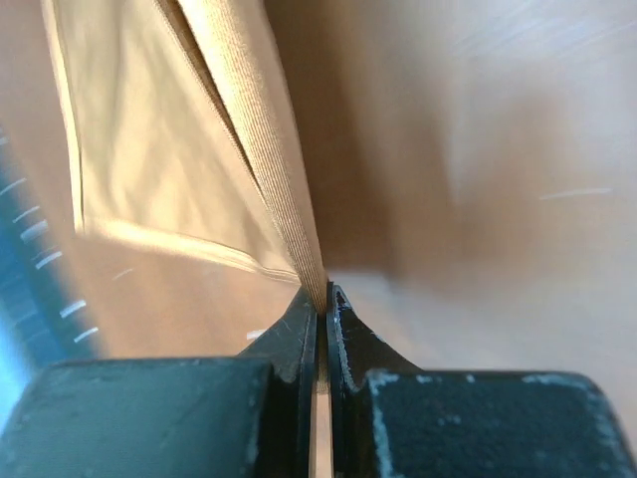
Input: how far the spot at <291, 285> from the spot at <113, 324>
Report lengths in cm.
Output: The distance is about 16.1 centimetres.
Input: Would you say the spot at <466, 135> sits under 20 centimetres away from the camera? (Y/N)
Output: Y
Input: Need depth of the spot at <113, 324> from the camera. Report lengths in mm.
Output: 287 millimetres or so.
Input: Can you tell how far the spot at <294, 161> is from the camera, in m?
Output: The camera is 0.128 metres from the spot at <294, 161>.
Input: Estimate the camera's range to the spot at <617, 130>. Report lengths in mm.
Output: 139 millimetres from the camera.
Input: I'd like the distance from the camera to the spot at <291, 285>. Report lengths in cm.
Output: Looks like 21.3 centimetres.
